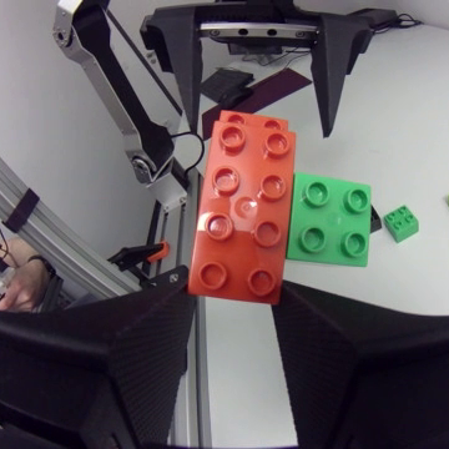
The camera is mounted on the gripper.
The arm must reach the small green brick near (x=402, y=223), starting from the red brick near (x=242, y=205); which direction across the image is that, right or left?
Right

To get the red brick near (x=242, y=205) sharp after focusing on the small green brick near (x=402, y=223), would the focus have to move farther out?
No

In a depth image where larger numbers mean farther from the camera, which would have the smaller value, the small green brick near (x=402, y=223) or the red brick near (x=242, y=205)?
The red brick

Splitting the picture with one vertical line so the small green brick near (x=402, y=223) and the red brick near (x=242, y=205) land on different sides, which side gets the red brick near (x=242, y=205): right or left?
Left

